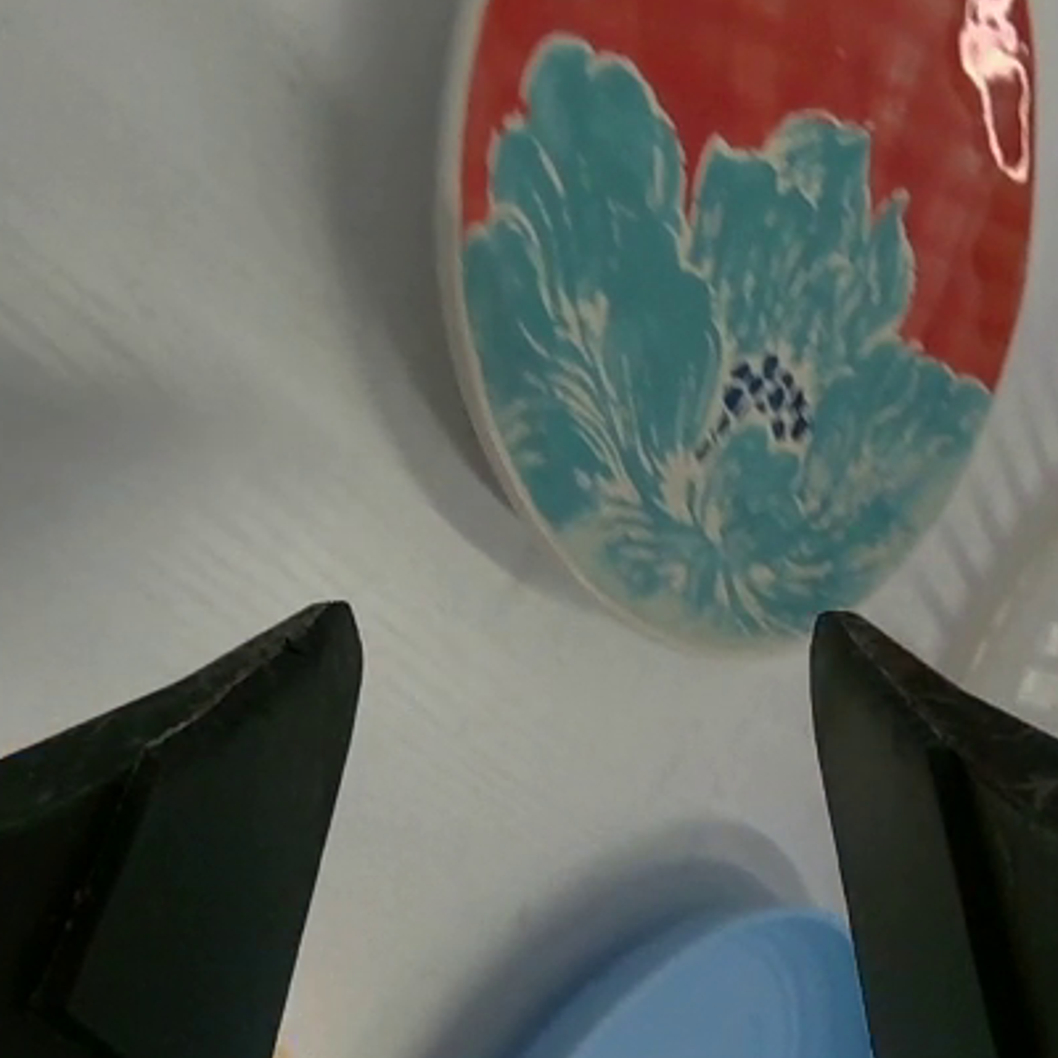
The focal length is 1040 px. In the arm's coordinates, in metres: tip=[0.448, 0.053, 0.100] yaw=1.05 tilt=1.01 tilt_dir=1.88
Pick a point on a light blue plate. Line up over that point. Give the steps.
Light blue plate: at (723, 1032)
Where the gripper would land: (306, 545)
Error right in the picture: about 0.134 m
Error up in the picture: about -0.183 m
Picture right, in the arm's axes = (cos(yaw), sin(yaw)) = (cos(1.05), sin(1.05)) = (0.498, 0.867)
Picture up, in the arm's axes = (-sin(yaw), cos(yaw)) = (-0.867, 0.498)
Move = error right * picture right + error up * picture up = 0.134 * (0.498, 0.867) + (-0.183) * (-0.867, 0.498) = (0.225, 0.025) m
Target = tip + move = (0.448, 0.053) + (0.225, 0.025) = (0.673, 0.078) m
Length of the move = sqrt(0.225^2 + 0.025^2) = 0.226 m
Lined up to begin with (within 0.02 m)? 0.226 >= 0.02, so no
